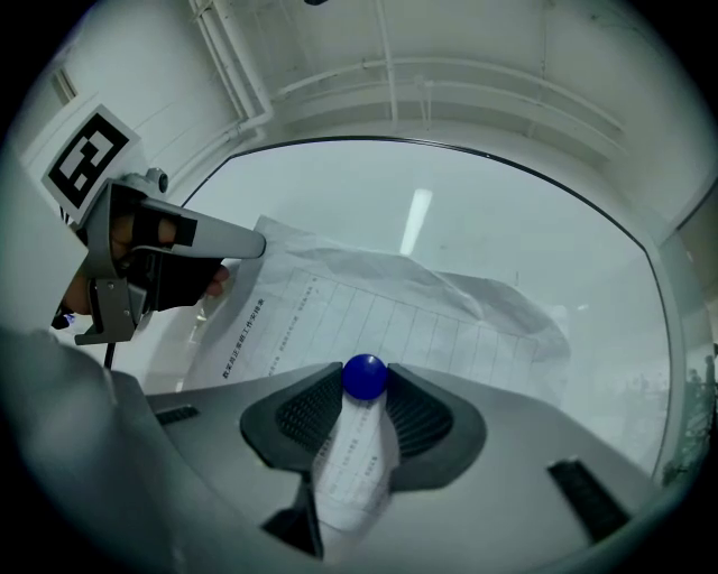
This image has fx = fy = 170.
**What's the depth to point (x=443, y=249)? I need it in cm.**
roughly 13.4 cm

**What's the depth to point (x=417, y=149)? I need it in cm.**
roughly 21.6 cm

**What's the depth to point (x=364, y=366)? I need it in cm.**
roughly 10.4 cm

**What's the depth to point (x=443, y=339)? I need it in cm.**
roughly 10.4 cm

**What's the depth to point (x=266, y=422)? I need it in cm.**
roughly 4.2 cm

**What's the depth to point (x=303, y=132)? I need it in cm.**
roughly 153.5 cm

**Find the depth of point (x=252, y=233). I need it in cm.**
roughly 13.1 cm

